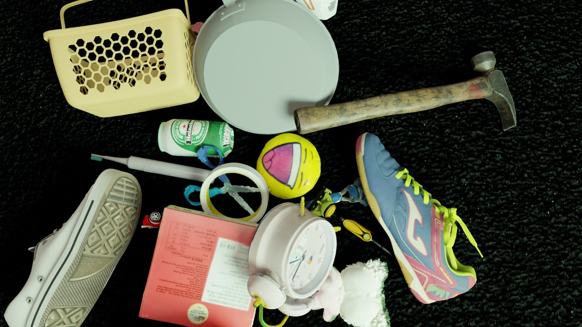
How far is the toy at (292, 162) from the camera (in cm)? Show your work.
Opposite edges: (288, 132), (288, 199)
True size across the view ≈ 9.5 cm
Apparent size = 199 - 132 = 67 px
Focal length ≈ 420 px
Depth = focal length × true size / apparent size = 420 × 9.5 / 67 = 59.6 cm
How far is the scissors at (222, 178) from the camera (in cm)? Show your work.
Opposite edges: (184, 196), (254, 211)
True size across the view ≈ 10.1 cm
Apparent size = √((254 - 184)² + (211 - 196)²) = 72 px
Depth = focal length × true size / apparent size = 420 × 10.1 / 72 = 58.9 cm
